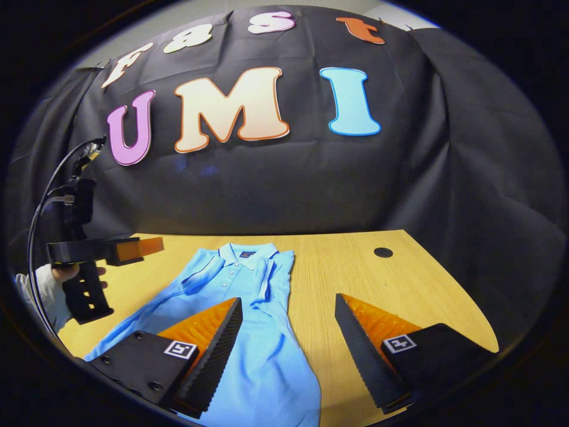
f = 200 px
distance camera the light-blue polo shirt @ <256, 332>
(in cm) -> I'd estimate 25.2 centimetres.
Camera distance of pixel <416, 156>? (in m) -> 0.521 metres.
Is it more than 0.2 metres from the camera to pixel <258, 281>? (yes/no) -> Yes.
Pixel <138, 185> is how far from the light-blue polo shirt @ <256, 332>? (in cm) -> About 64.7 centimetres.
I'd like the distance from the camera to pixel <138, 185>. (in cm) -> Pixel <138, 185> sits about 52.6 centimetres away.
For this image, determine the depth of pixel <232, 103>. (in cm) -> Looks like 46.1 centimetres.
